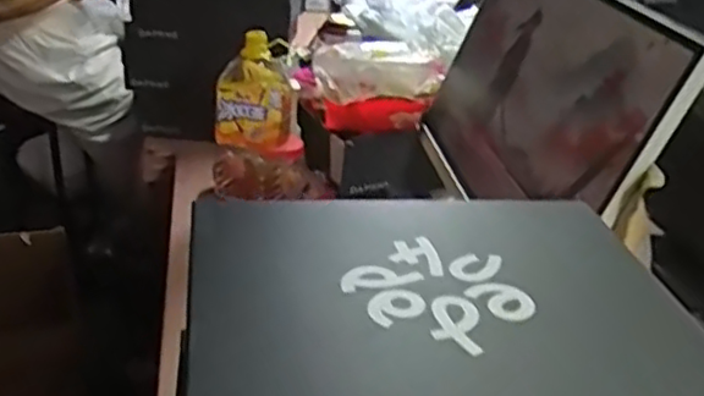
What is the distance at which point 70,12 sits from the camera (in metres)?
1.803

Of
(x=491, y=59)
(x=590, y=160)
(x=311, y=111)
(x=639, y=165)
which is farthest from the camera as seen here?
(x=311, y=111)

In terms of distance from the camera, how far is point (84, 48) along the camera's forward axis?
183.8cm

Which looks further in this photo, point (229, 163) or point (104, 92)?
point (104, 92)

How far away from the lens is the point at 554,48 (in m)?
1.019

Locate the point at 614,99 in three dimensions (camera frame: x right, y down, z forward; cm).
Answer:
(28.6, -10.8, 88.2)

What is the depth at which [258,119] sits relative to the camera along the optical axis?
1.152 meters

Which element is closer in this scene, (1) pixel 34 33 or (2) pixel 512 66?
(2) pixel 512 66

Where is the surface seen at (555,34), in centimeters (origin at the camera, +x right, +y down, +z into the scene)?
(26.5, -21.3, 104.6)

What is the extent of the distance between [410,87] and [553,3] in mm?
491

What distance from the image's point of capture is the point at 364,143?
1.349 meters

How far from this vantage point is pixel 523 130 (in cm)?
103.8

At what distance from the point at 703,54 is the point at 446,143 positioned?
56.9 cm

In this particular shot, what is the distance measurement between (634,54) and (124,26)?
1535 millimetres

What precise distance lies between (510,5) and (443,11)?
0.572 metres

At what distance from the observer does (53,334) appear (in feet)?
5.138

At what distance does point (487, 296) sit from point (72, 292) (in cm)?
129.8

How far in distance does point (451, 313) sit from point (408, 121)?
89.6 centimetres

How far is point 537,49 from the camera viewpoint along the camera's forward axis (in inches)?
42.46

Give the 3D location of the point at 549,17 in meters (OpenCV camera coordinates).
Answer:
(0.262, -0.240, 1.067)

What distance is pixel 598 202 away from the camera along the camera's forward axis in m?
0.831

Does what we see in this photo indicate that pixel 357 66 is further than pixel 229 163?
Yes

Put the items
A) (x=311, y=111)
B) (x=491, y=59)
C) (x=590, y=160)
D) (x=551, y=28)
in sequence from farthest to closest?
(x=311, y=111) > (x=491, y=59) > (x=551, y=28) > (x=590, y=160)
